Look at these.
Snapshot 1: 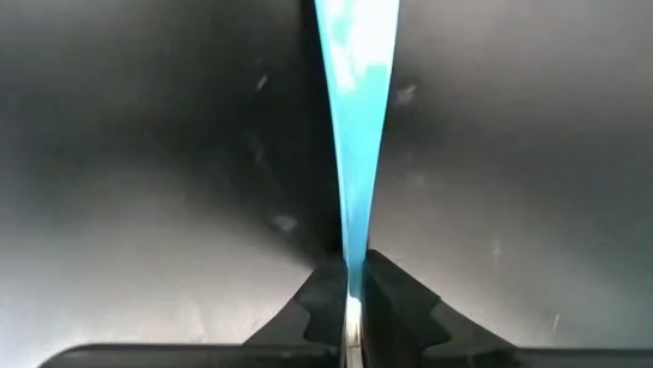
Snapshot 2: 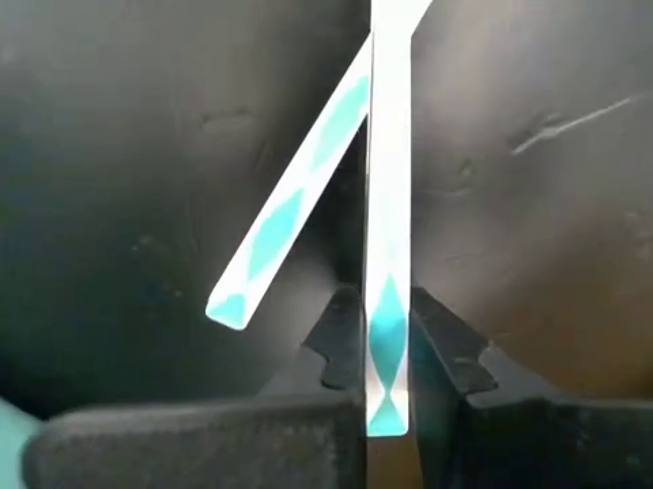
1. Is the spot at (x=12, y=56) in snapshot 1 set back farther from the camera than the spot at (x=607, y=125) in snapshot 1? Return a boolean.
false
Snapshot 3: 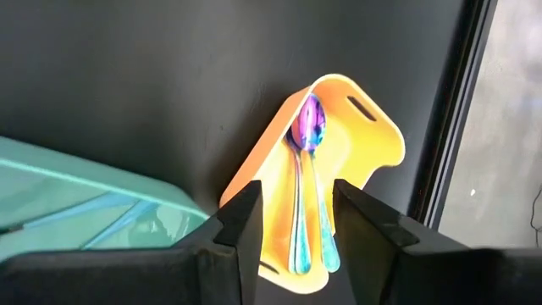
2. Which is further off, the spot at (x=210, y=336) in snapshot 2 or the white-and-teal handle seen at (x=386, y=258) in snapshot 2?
the spot at (x=210, y=336) in snapshot 2
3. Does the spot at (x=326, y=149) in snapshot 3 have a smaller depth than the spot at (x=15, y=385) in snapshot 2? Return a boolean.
false
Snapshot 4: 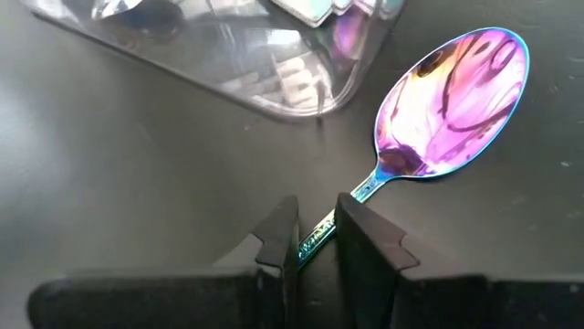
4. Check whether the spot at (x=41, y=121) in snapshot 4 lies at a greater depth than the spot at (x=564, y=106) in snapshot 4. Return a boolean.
true
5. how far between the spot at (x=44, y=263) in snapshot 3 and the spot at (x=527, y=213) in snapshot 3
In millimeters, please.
2943 mm
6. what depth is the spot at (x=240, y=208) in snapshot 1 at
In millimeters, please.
94 mm
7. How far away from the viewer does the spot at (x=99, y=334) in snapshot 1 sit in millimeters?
98 mm
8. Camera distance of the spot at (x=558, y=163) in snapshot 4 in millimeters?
118 mm
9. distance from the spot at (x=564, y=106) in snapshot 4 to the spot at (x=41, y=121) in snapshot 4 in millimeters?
243 mm
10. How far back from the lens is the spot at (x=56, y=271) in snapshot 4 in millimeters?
119 mm
